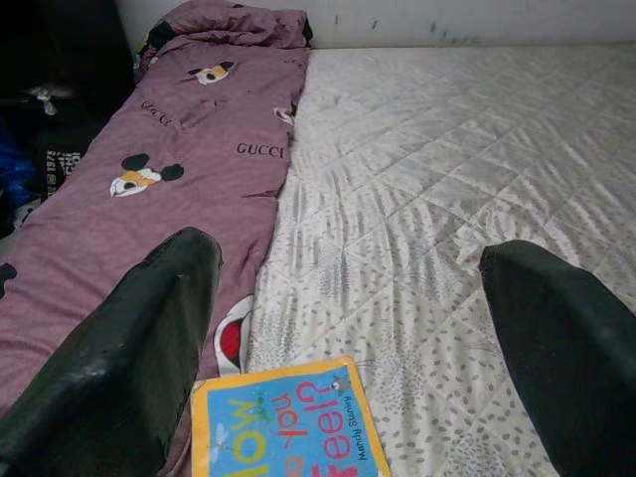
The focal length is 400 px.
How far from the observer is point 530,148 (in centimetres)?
84.5

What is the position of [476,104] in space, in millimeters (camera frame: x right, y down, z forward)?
(389, -321, 999)

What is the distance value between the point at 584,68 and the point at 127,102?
4.146ft

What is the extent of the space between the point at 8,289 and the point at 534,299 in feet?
2.249

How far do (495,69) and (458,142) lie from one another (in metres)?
0.465

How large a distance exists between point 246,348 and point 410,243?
301mm

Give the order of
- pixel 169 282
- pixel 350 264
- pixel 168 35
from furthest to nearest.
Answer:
pixel 168 35 → pixel 350 264 → pixel 169 282

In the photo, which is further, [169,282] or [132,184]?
[132,184]

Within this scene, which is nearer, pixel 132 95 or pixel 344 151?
pixel 344 151

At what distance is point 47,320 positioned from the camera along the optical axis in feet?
1.708

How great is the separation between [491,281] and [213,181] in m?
0.704

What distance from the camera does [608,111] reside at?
3.165 ft

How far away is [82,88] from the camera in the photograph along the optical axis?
1090 millimetres

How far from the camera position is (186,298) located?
7.7 cm

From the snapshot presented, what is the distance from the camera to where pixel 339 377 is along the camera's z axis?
0.473 meters

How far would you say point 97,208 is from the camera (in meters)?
0.703

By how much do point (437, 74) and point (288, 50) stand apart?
0.441m

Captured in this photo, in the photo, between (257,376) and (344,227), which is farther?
(344,227)

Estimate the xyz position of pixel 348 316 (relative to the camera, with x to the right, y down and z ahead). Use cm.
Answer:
(3.9, 11.1, 54.2)

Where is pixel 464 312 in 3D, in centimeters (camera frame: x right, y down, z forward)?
(19.5, 10.5, 54.2)

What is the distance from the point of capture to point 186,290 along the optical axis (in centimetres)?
7.7

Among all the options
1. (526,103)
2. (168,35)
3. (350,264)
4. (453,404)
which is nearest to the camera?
(453,404)

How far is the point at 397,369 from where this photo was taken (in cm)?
48.6
